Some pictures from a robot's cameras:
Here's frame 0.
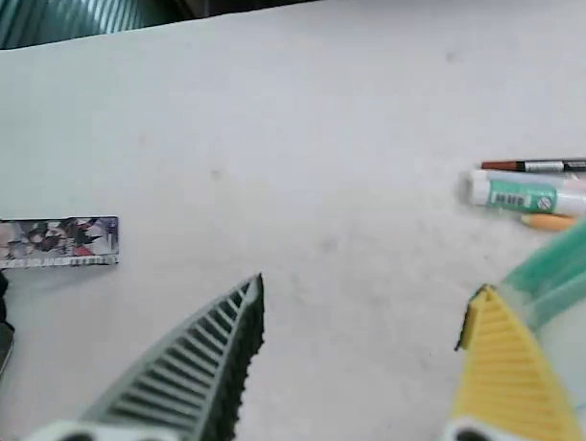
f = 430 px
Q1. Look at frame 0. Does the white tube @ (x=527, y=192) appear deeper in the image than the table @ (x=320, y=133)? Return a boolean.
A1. false

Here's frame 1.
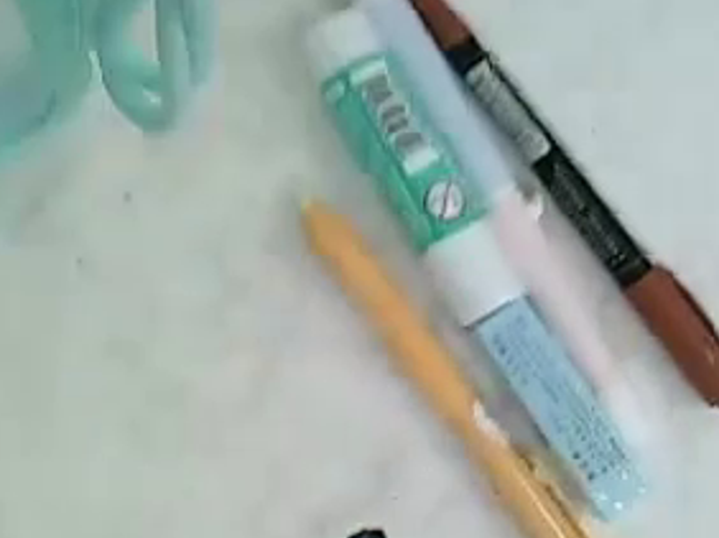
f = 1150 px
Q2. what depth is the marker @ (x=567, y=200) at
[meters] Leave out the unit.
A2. 0.310

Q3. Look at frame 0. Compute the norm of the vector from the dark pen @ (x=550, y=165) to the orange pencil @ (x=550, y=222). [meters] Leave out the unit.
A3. 0.050

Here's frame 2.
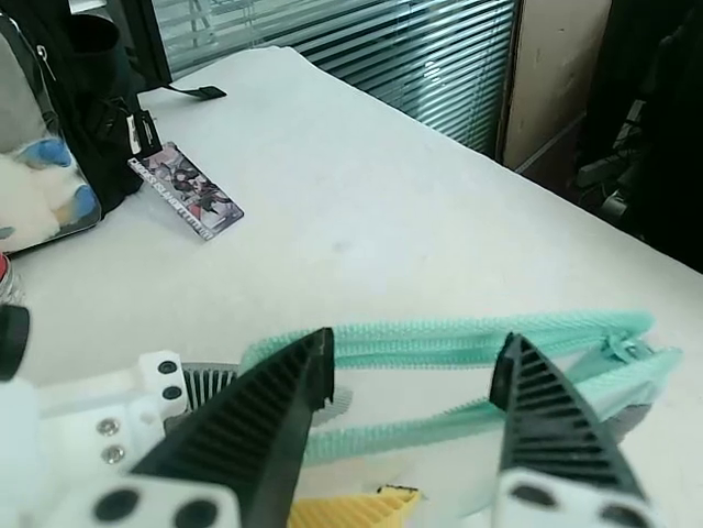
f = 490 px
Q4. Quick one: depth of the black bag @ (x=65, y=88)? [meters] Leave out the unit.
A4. 0.386

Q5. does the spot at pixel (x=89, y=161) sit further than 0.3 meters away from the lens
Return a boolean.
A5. true

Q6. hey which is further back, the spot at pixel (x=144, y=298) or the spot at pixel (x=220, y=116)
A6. spot at pixel (x=220, y=116)

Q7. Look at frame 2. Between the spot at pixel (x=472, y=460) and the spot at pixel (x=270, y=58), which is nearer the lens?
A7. spot at pixel (x=472, y=460)

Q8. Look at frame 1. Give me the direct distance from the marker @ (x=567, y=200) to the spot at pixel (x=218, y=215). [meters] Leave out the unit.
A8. 0.093

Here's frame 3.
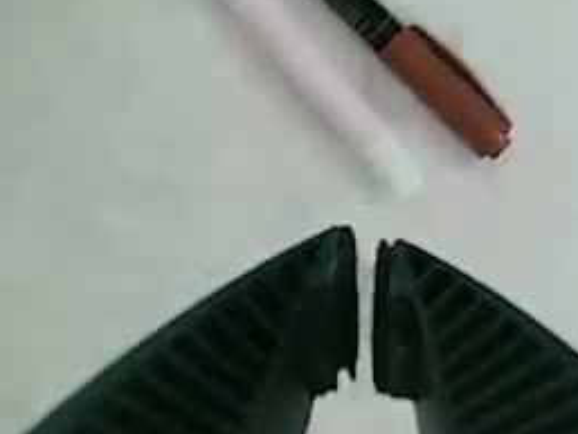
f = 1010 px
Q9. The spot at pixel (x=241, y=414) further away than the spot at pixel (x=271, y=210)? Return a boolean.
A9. false

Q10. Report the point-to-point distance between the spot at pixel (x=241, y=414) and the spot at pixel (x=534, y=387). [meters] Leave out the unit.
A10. 0.030

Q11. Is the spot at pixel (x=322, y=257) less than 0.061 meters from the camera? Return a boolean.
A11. false

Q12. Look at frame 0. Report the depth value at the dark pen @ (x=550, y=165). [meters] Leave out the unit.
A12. 0.343

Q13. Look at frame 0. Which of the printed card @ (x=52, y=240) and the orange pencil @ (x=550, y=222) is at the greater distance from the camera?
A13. printed card

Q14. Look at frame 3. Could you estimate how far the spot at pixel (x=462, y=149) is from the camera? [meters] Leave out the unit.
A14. 0.280

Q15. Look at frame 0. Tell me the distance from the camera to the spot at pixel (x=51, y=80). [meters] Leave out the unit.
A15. 0.521

